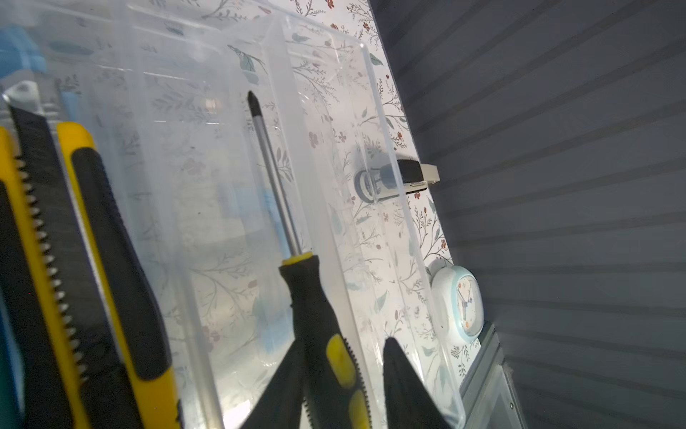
Which way would you flick the screwdriver at 309,297, right or left from the camera's view, to shrink its gap to the yellow knife at 111,268?
[A] right [B] left
[B]
Which direction in the camera image, left or right, would you advise sending the gripper so it ends up farther from the yellow knife at 111,268?
[A] right [B] left
[A]
